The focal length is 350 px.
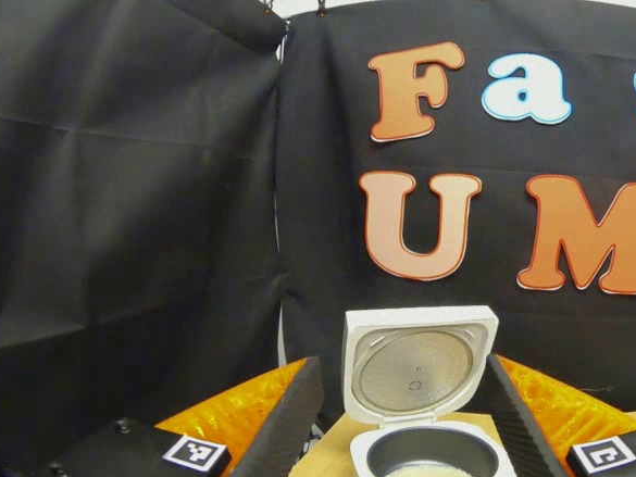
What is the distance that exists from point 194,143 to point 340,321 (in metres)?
0.712

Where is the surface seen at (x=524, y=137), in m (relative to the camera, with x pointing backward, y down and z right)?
(-0.708, -0.286, 0.497)

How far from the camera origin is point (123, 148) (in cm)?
63.2

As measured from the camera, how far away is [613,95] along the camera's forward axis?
0.567m

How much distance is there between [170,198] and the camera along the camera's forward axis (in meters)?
0.753

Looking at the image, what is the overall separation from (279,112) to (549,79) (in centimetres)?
81.9

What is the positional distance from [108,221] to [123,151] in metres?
0.163

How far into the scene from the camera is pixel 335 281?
1041 millimetres

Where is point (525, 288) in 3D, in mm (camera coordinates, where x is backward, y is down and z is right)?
(-725, 147, 496)

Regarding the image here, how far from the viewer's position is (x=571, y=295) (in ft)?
2.181

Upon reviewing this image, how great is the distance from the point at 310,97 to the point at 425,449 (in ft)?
3.591

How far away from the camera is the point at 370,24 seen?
2.965 ft

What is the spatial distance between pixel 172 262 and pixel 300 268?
1.400 ft

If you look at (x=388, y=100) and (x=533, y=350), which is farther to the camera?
(x=388, y=100)

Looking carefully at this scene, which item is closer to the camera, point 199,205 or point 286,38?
point 199,205

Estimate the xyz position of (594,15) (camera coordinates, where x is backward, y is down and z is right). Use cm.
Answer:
(-55.2, -74.6, 73.8)

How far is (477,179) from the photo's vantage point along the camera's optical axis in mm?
775

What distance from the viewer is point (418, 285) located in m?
0.875

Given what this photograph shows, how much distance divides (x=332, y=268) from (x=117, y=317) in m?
0.632

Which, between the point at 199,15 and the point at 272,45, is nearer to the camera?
the point at 199,15

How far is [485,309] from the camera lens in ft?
1.562
